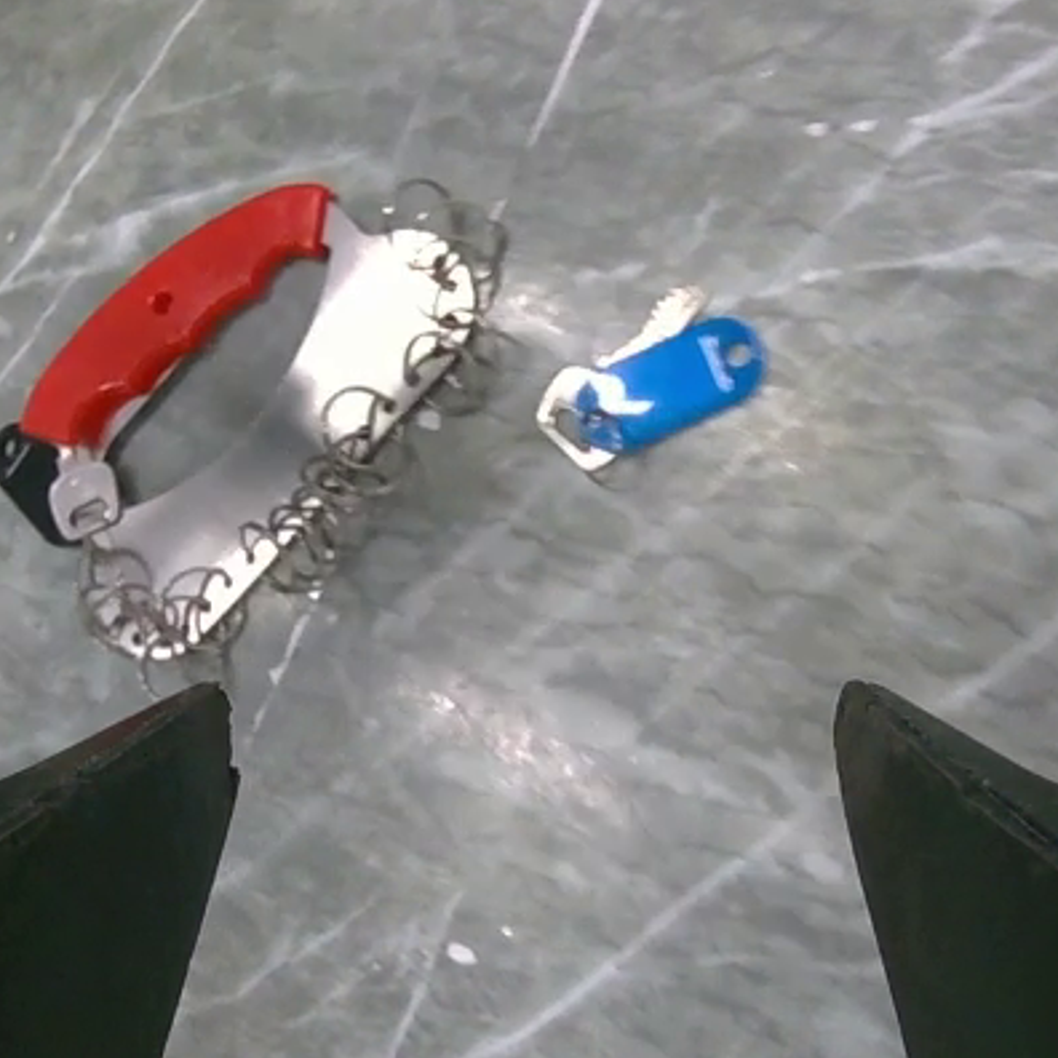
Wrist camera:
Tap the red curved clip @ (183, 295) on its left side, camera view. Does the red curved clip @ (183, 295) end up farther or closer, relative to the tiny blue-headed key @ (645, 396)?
Closer
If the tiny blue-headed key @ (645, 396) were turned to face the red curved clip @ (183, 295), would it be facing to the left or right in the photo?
Left
